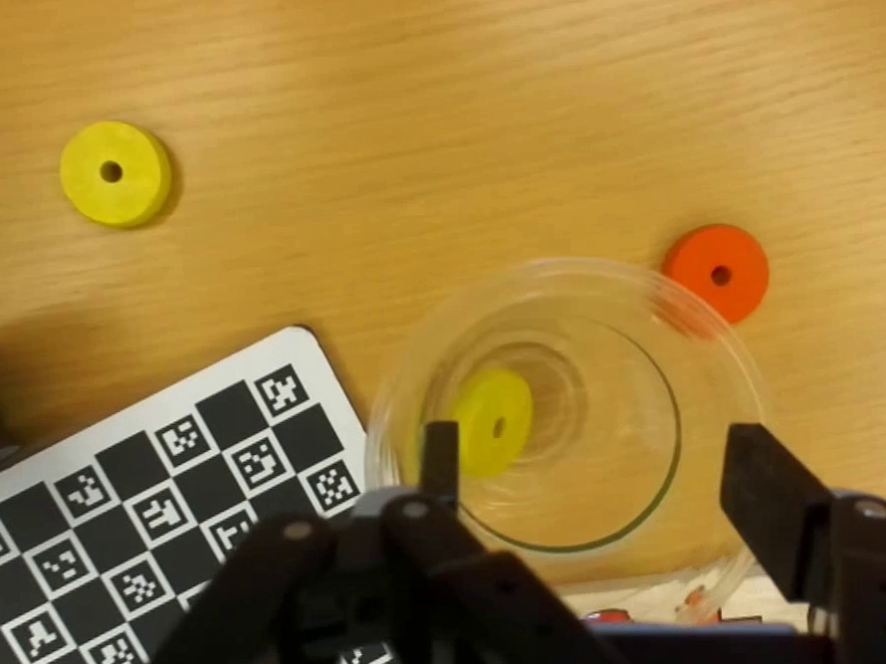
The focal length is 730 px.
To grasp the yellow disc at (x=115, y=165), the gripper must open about 3.7cm.
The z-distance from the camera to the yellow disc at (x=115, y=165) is 25.7cm.
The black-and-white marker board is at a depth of 26.5cm.
